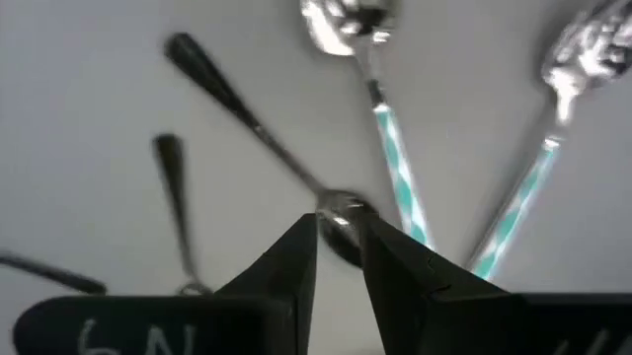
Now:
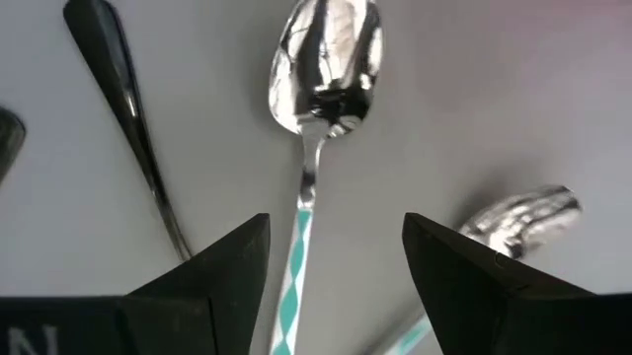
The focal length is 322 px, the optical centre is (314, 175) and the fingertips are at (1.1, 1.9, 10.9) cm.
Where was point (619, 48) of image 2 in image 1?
out of view
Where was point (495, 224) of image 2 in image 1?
[577, 47]
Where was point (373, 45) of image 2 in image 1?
out of view
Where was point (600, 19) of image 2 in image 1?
out of view
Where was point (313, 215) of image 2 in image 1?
[392, 111]
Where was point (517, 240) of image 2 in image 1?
[611, 50]
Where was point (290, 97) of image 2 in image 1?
[329, 31]
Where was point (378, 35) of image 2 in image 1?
out of view
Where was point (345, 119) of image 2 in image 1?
[381, 25]
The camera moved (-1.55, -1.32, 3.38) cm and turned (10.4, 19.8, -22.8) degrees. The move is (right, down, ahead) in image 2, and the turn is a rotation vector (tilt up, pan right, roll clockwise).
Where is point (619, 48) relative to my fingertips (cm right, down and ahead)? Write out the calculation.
Same point in image 1: out of view, so can't triangulate
Depth by eye ≈ 14.6 cm
Right of the camera ≈ 14.0 cm
Down from the camera ≈ -5.8 cm
From the fingertips = (right, down, depth) - fingertips = (14.0, -5.8, 14.6) - (1.1, 1.9, 10.9) = (12.9, -7.7, 3.7) cm
Would the fingertips close on that exact spot? no
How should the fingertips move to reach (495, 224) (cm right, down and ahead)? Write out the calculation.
Same point in image 1: (577, 47)
Lens distortion: small
With the camera's turn undone = (577, 47) rotated by (-10.4, -19.8, 22.8) degrees = (437, 195)
Parallax in x = 437 - 495 = -58 px
Pixels from centre = 437 - 314 = 123 px
Depth = (focal length · move right - pixels from centre · move ahead) / parallax = (322 · (-1.55) - 123 · 3.38) / (-58) = (-499.1 - 415.74) / (-58) = -914.84 / (-58) = 15.8 cm
Right of the camera = (x - centre x) · depth / focal length = (495 - 314) · 15.8 / 322 = 8.9 cm
Down from the camera = (y - centre y) · depth / focal length = (224 - 175) · 15.8 / 322 = 2.4 cm
From the fingertips = (right, down, depth) - fingertips = (8.9, 2.4, 15.8) - (1.1, 1.9, 10.9) = (7.8, 0.5, 4.9) cm
Would the fingertips close on that exact spot? no
